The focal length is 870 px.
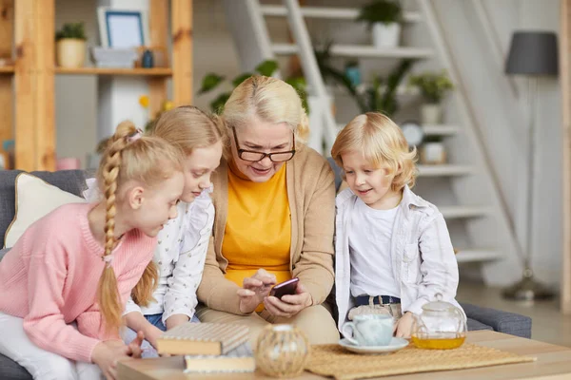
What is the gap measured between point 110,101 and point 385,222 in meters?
2.63

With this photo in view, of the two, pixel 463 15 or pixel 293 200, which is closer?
pixel 293 200

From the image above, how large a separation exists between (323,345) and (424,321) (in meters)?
0.25

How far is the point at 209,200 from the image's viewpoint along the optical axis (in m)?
2.53

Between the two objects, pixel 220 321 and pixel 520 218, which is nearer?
pixel 220 321

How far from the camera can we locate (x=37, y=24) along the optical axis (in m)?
4.46

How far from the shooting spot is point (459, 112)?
6.17 metres

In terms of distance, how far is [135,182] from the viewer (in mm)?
2021

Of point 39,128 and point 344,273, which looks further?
point 39,128

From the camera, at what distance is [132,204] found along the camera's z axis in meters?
2.02

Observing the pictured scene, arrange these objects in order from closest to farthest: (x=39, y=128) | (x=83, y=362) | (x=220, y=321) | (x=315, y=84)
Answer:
(x=83, y=362)
(x=220, y=321)
(x=39, y=128)
(x=315, y=84)

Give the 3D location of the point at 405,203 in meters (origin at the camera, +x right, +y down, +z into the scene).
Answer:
(0.36, 0.04, 2.60)

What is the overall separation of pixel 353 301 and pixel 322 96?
297cm

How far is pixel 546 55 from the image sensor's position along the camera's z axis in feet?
18.1

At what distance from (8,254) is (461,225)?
187 inches

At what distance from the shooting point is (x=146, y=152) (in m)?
2.02

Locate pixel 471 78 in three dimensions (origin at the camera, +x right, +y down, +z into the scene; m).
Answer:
(1.37, -0.82, 6.36)

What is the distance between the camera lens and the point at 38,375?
2.04 meters

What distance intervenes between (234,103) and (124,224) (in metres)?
0.60

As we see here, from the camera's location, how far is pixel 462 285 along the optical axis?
240 inches

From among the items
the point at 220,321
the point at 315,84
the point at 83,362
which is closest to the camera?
the point at 83,362

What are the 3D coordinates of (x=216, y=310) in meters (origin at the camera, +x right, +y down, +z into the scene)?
(-0.20, 0.35, 2.49)

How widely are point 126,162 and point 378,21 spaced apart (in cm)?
449
